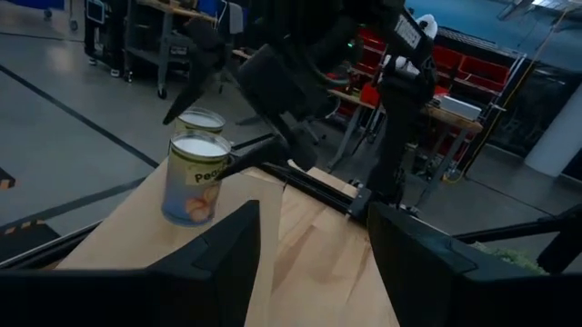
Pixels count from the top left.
- Work out how far the silver-topped can seen at (x=198, y=148) is from the camera's viewpoint. I need it in mm.
- The camera is separated from the silver-topped can seen at (x=198, y=148) by 324 mm.
- gripper aperture needed for the silver-topped can seen at (x=198, y=148) in mm?
- The span of the silver-topped can seen at (x=198, y=148) from edge to edge is 61 mm.
- From end to end, how long is the silver-topped can seen at (x=198, y=148) in mm?
- Tip to tip, the silver-topped can seen at (x=198, y=148) measures about 112 mm.
